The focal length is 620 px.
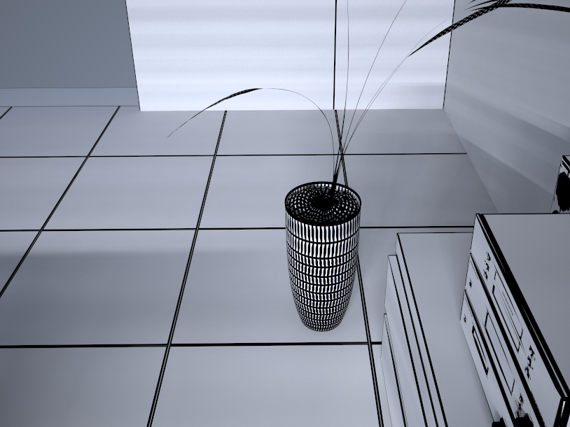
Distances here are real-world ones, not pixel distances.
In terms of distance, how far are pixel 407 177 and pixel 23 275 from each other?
1586 millimetres

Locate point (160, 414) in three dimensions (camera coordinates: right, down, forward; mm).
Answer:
(-328, 527, 1717)

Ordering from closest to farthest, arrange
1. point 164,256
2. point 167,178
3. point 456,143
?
point 164,256, point 167,178, point 456,143

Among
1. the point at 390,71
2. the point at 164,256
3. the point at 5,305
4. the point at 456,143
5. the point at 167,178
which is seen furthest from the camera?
the point at 390,71

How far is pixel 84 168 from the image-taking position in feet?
9.33

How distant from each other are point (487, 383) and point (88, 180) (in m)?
2.07

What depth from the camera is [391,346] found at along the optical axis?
63.7 inches

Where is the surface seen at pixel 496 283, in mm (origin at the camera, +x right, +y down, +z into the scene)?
(362, 119, 1069)

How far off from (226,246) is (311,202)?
2.13ft

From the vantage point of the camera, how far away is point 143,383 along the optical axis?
1.81m

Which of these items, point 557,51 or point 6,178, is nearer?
point 557,51

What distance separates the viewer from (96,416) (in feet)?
5.63

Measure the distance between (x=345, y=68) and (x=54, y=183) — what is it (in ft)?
5.09

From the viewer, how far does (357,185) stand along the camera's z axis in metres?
2.67

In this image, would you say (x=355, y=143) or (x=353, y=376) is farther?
(x=355, y=143)

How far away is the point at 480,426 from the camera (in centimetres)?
112

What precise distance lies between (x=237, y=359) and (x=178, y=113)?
71.4 inches

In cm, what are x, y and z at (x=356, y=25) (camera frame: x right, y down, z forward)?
(37, -97, 309)

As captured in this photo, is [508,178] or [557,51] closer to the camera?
[557,51]

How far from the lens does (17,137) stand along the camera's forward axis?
312 cm

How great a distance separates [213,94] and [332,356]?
1.87 m

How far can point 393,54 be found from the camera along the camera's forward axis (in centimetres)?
317

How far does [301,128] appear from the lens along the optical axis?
3161 mm
